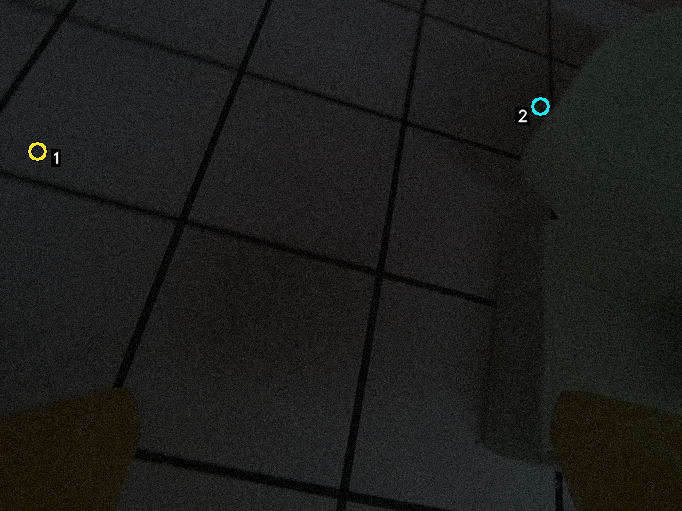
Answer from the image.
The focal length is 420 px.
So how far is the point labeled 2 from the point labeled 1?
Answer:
0.298 metres
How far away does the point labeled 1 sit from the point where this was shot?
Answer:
0.199 metres
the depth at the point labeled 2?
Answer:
0.284 metres
